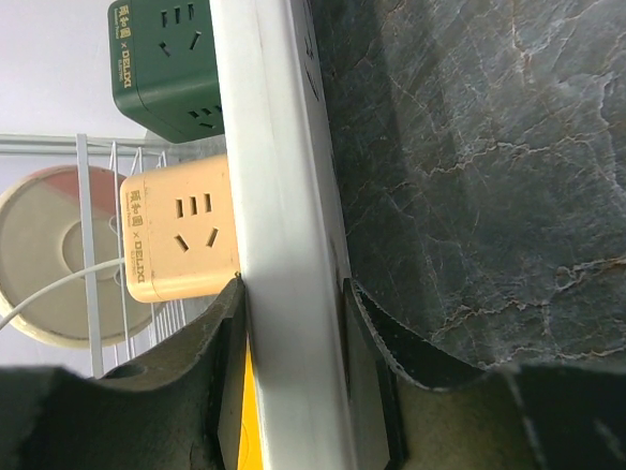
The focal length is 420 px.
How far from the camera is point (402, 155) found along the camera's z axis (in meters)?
0.169

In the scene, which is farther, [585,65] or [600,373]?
[585,65]

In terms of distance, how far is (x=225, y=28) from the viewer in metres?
0.143

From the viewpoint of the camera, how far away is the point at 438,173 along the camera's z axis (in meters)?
0.153

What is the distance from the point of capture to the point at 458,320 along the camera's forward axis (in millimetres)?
150

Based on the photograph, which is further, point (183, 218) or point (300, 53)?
point (183, 218)

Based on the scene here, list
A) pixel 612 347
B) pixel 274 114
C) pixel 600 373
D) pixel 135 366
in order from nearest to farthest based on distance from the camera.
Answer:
pixel 600 373 → pixel 135 366 → pixel 612 347 → pixel 274 114

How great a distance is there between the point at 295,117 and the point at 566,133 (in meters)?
0.079

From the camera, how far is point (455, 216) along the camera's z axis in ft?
0.485

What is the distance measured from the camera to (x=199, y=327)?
9.8cm

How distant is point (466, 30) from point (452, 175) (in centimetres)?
4.8

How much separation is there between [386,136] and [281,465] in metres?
0.129

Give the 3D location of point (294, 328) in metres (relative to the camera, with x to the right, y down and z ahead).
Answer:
(-0.006, 0.029, 0.129)

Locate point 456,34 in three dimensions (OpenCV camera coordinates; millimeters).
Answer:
(49, -68, 142)

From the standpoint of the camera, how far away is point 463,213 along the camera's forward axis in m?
0.145

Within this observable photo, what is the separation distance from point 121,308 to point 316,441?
38.7 cm

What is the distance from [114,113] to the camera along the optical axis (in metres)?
0.736

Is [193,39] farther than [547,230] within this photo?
Yes

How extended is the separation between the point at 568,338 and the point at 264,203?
96 mm

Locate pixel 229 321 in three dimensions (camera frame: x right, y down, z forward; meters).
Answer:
(-0.020, 0.021, 0.102)

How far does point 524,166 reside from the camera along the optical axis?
4.86 inches

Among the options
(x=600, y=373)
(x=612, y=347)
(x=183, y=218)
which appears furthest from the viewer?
(x=183, y=218)

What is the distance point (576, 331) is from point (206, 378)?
0.098m
